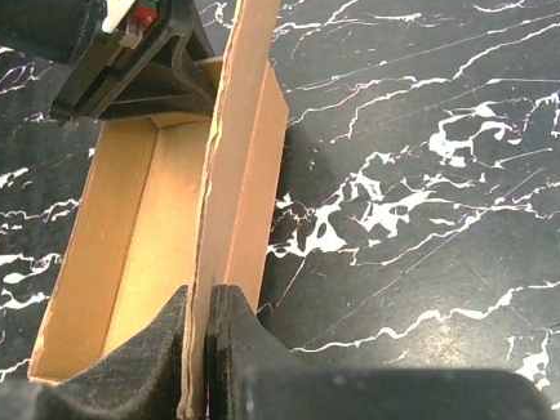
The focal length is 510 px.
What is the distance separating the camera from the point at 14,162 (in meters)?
0.356

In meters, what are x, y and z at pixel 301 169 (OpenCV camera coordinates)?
(0.012, -0.024, 0.305)

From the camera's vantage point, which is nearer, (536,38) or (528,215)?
(528,215)

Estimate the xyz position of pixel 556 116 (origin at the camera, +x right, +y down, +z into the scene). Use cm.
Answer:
(14.6, -4.9, 28.4)

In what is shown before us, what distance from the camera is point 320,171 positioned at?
0.989 ft

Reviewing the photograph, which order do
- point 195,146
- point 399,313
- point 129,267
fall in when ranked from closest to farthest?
1. point 399,313
2. point 129,267
3. point 195,146

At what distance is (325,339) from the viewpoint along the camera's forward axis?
0.265 metres

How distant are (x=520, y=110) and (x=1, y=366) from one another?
34.1cm

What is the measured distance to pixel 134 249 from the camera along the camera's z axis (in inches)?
11.71

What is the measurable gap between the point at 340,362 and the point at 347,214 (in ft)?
0.266

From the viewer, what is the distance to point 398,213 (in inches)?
11.12

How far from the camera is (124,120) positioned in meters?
0.310

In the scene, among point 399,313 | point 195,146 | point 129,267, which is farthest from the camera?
point 195,146

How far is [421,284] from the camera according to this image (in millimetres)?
266

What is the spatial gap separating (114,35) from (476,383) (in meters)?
0.184

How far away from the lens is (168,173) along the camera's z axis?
31.6 centimetres

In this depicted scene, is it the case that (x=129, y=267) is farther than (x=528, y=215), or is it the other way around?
(x=129, y=267)

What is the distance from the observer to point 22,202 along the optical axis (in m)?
0.342

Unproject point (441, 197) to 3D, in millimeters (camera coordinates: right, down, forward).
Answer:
(86, -6, 281)

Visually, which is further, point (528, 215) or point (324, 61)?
point (324, 61)

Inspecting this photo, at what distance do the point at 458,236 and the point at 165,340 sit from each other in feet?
0.670

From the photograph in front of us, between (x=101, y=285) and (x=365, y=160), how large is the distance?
6.54 inches

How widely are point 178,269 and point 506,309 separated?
17.2cm
